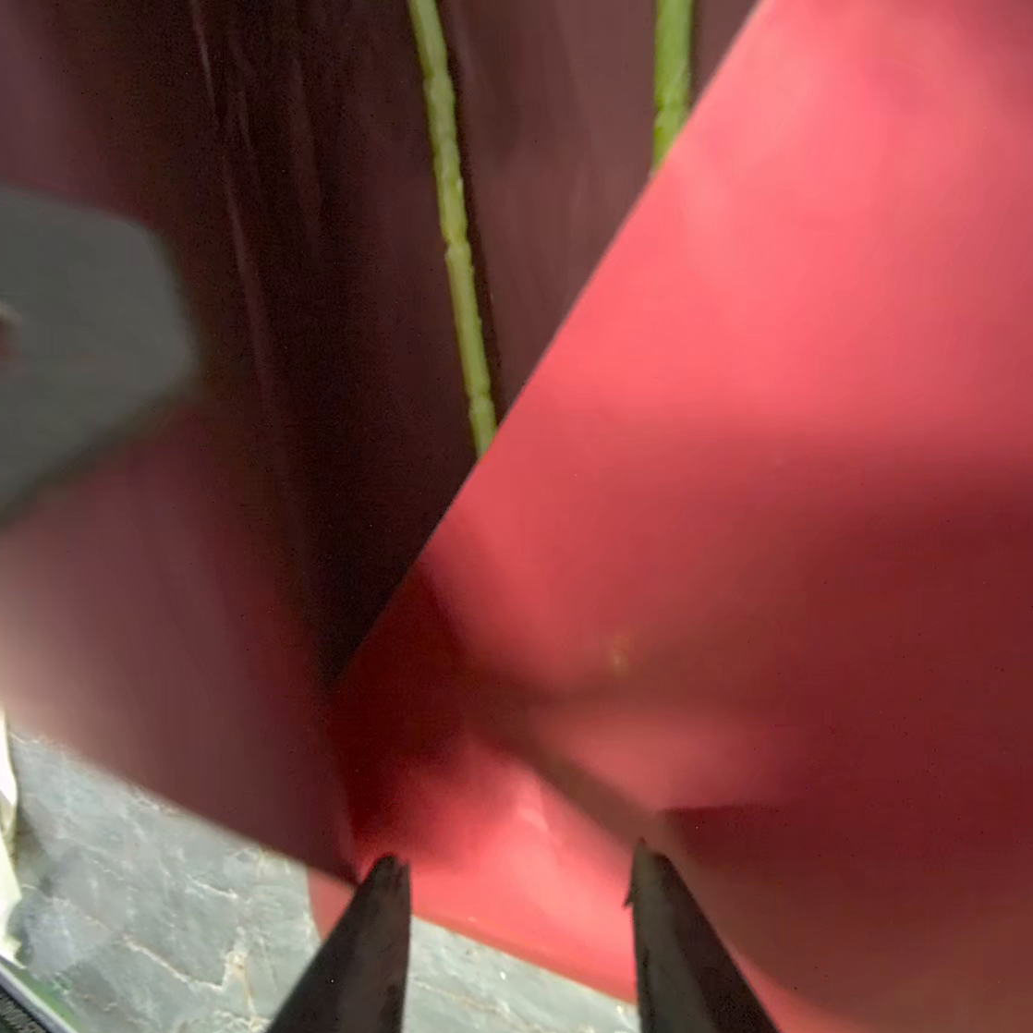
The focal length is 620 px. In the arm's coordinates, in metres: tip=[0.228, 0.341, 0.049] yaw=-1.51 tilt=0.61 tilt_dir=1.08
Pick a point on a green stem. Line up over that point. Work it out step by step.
Green stem: pixel (476, 398)
Spot straight below the gripper: (596, 783)
Gap right in the picture ≈ -0.026 m
Gap up in the picture ≈ 0.070 m
Picture right, in the arm's axes = (cos(yaw), sin(yaw)) = (cos(-1.51), sin(-1.51)) = (0.061, -0.998)
Picture up, in the arm's axes = (-sin(yaw), cos(yaw)) = (0.998, 0.061)
Move = gap right × picture right + gap up × picture up = -0.026 × (0.061, -0.998) + 0.070 × (0.998, 0.061) = (0.068, 0.030) m
Goal = tip + move = (0.228, 0.341) + (0.068, 0.030) = (0.296, 0.371) m
Distance to move = √(0.068² + 0.030²) = 0.074 m
Lined up to begin with (within 0.02 m)? 0.074 ≥ 0.02, so no
